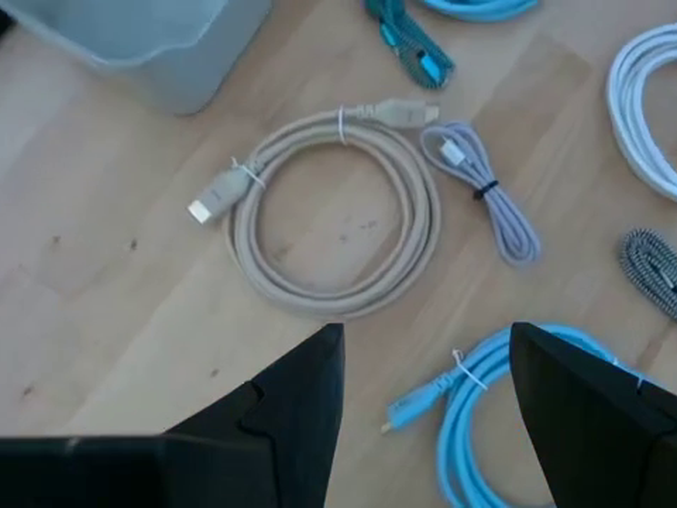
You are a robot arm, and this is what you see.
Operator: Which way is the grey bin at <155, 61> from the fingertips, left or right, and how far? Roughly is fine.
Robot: 134 mm to the left
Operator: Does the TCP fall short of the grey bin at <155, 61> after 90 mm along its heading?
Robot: yes
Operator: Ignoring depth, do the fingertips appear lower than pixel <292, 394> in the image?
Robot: no
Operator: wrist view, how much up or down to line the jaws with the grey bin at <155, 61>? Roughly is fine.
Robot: 72 mm up
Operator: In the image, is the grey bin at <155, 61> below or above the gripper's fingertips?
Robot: above
